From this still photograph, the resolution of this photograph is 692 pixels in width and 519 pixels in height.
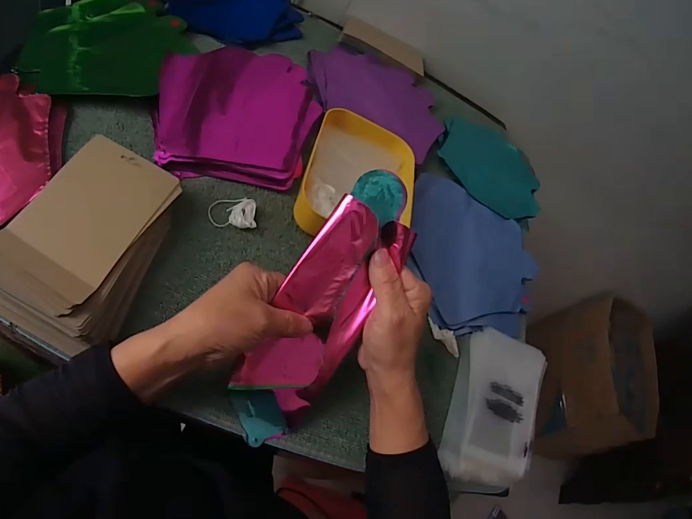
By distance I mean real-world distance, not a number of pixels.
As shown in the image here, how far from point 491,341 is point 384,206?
0.30 m

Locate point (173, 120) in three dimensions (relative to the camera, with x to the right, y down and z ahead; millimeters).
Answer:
(-204, -169, 438)

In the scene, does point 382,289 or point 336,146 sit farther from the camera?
point 336,146

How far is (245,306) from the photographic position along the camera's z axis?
0.30 metres

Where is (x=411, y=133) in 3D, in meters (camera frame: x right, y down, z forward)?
(0.113, -0.206, 0.649)

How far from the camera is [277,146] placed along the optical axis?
500 mm

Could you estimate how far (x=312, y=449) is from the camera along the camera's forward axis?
0.38 metres

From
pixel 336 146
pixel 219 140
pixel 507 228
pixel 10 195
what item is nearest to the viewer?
pixel 10 195

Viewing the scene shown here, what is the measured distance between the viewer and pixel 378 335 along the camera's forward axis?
1.102ft

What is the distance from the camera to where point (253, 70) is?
0.53m

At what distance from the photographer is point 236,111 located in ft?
1.61

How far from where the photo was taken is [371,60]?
2.353 ft

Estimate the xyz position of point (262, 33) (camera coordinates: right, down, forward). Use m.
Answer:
(-0.131, -0.389, 0.610)

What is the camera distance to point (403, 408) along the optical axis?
346 millimetres

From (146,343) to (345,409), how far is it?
0.23 metres

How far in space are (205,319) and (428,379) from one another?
0.31 m

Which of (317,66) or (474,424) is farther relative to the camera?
(317,66)

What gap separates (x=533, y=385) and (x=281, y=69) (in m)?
0.60

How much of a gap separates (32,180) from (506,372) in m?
0.63

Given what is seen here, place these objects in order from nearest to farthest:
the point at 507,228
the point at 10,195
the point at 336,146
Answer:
the point at 10,195, the point at 336,146, the point at 507,228

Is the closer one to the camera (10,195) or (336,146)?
(10,195)

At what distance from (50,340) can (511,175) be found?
2.527 feet

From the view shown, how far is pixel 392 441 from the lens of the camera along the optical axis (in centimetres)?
35.6
